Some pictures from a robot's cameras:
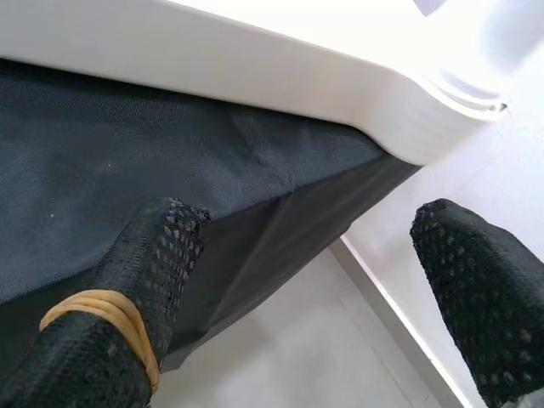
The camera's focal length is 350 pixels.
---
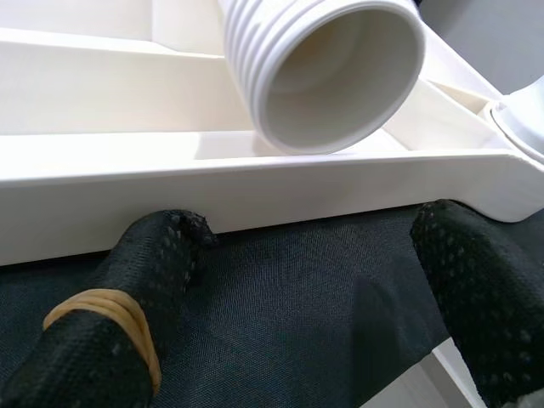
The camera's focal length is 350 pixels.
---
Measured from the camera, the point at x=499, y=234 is 7.5 cm away.
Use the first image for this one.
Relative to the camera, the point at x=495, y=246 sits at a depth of 7.2 cm.
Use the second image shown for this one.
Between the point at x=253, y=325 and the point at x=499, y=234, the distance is 7.3 cm.
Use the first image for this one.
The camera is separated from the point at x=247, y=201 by 18.4 cm.
